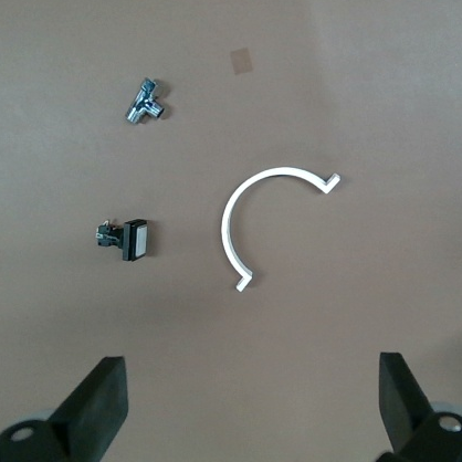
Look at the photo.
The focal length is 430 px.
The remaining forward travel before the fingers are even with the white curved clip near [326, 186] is 383 millimeters.
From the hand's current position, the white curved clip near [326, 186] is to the right.
